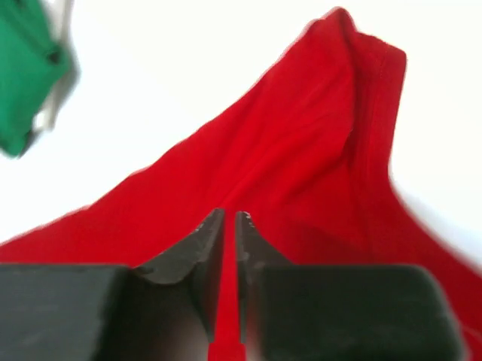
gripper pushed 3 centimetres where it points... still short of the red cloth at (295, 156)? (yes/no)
yes

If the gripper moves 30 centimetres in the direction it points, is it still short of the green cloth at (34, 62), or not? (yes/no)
no

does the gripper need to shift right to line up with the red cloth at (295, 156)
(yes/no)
yes

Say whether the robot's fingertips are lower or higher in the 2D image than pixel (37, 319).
higher

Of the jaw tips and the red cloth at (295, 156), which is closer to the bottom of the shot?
the jaw tips

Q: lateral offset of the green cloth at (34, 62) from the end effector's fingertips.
left by 24.0 centimetres

